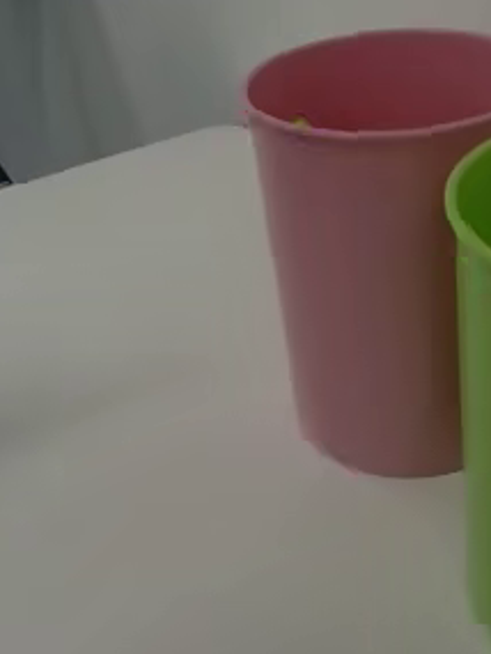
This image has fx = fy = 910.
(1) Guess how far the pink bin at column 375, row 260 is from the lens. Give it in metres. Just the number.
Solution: 0.452
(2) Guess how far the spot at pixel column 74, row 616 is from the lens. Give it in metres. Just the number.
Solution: 0.488
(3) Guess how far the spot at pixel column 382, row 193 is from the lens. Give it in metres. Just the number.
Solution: 0.428
